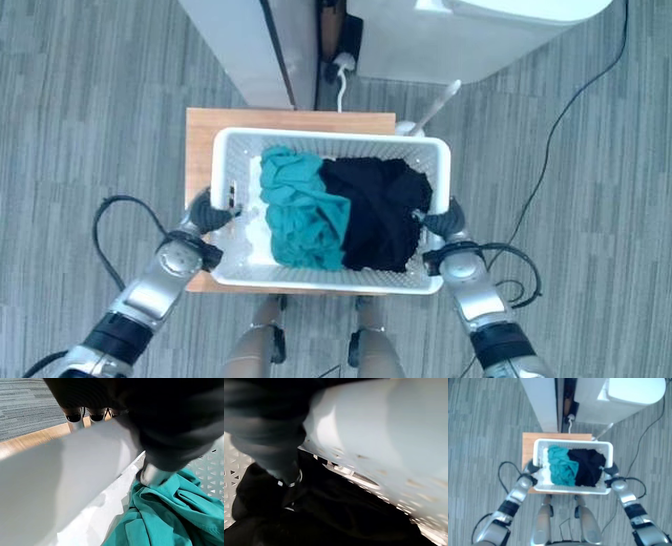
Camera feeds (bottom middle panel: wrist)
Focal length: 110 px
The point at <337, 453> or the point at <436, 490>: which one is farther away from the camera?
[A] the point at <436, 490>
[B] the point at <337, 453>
[B]
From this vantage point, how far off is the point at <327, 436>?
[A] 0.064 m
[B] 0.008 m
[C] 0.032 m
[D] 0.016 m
[A]
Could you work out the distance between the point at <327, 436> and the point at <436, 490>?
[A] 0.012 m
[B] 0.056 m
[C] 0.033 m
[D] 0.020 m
[B]
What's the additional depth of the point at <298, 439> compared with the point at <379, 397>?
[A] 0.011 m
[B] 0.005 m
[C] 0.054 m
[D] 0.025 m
[D]
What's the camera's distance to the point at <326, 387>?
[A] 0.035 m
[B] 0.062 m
[B]
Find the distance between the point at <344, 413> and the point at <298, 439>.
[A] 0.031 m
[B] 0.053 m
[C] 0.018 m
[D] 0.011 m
[A]
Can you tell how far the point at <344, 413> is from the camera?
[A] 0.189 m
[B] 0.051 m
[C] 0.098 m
[B]
